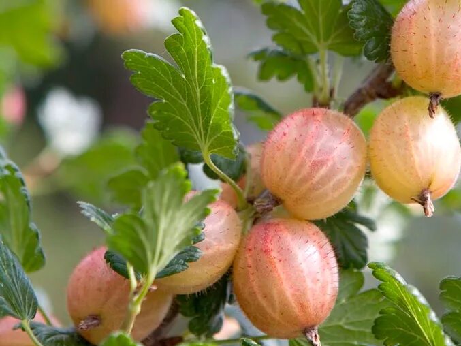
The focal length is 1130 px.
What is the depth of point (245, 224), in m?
0.216
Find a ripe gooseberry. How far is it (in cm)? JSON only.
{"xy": [287, 278], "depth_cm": 20.2}
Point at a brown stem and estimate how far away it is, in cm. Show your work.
Pixel: (372, 90)
Edges: (344, 112), (393, 72)
Size in the image = sqrt((393 - 344)^2 + (112 - 72)^2) = 63 px
Physical size ≈ 1.3 cm
Depth = focal length * physical size / size in the image = 1130 * 1.3 / 63 = 23.3 cm
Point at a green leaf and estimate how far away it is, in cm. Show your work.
Pixel: (188, 89)
Edges: (173, 20), (215, 153)
Size in the image = sqrt((215 - 173)^2 + (153 - 20)^2) = 139 px
Physical size ≈ 2.5 cm
Depth = focal length * physical size / size in the image = 1130 * 2.5 / 139 = 20.3 cm
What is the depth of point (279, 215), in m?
0.216
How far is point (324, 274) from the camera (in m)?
0.206
